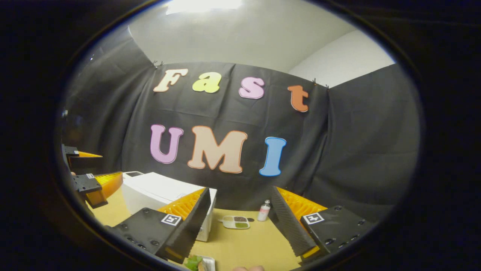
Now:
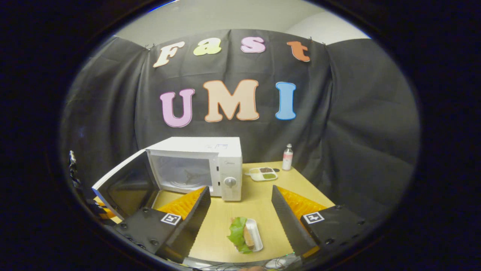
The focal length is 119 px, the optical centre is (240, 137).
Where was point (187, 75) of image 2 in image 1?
[181, 111]
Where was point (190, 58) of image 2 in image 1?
[188, 92]
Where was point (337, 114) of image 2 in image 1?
[325, 169]
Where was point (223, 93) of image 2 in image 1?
[210, 141]
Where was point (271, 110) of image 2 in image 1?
[256, 166]
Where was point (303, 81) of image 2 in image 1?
[296, 134]
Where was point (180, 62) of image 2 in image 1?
[178, 94]
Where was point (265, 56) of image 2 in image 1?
[261, 103]
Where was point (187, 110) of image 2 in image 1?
[172, 150]
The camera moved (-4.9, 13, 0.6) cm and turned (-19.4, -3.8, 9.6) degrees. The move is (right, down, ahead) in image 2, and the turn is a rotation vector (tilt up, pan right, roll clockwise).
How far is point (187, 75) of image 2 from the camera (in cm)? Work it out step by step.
Same point in image 1: (181, 111)
Lens distortion: too large to triangulate
Depth by eye ≈ 69.9 cm
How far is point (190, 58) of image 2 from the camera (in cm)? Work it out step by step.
Same point in image 1: (188, 92)
Lens distortion: too large to triangulate
Depth by eye ≈ 66.4 cm
